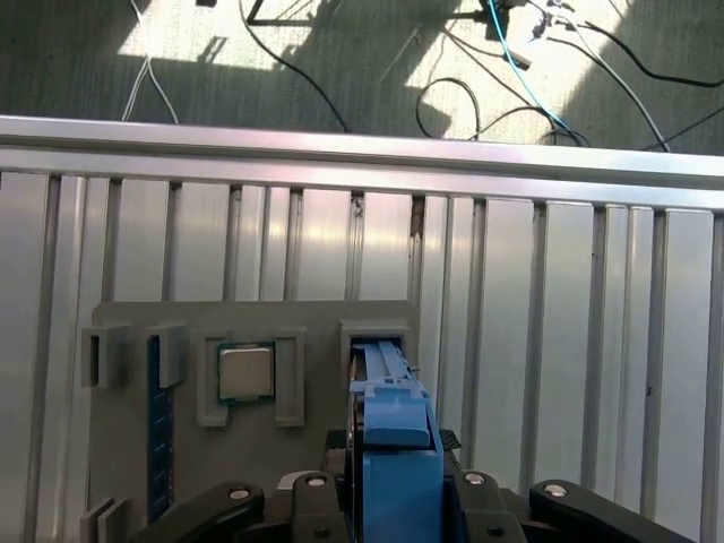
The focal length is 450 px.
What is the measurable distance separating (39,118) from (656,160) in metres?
0.41

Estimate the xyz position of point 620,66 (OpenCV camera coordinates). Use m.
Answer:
(0.682, -0.550, 1.159)

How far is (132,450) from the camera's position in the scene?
28.2cm

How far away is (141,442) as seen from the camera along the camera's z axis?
28.1 centimetres

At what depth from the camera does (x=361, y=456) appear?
12.8 centimetres

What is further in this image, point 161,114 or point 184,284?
point 161,114

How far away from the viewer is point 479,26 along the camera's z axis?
114.0 centimetres

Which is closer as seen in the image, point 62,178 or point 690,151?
point 62,178

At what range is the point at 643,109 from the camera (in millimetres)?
1157

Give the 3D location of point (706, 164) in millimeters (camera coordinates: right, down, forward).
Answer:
(228, -74, 292)

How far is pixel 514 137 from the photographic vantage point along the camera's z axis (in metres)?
1.15

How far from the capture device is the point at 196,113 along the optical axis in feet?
3.74

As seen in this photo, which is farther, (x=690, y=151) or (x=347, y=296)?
(x=690, y=151)

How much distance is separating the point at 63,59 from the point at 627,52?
4.794 feet

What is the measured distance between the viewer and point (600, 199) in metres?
0.29

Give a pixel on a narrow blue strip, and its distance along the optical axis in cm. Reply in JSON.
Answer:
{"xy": [153, 430], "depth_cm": 25.7}

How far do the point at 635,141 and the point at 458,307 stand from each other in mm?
1144

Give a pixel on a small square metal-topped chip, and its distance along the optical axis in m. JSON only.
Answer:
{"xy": [247, 373], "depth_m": 0.272}

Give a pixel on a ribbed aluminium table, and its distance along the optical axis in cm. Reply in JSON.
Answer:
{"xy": [566, 373], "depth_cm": 29.2}

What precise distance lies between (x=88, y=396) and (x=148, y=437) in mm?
66

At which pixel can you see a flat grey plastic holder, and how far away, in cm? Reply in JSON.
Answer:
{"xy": [293, 318], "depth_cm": 28.2}
